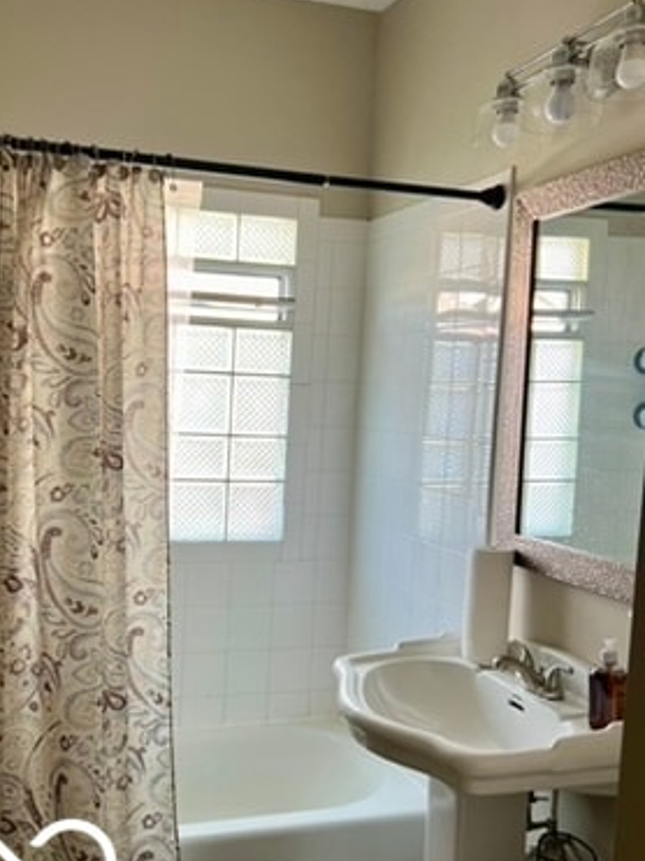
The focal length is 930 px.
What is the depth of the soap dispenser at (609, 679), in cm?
183.9
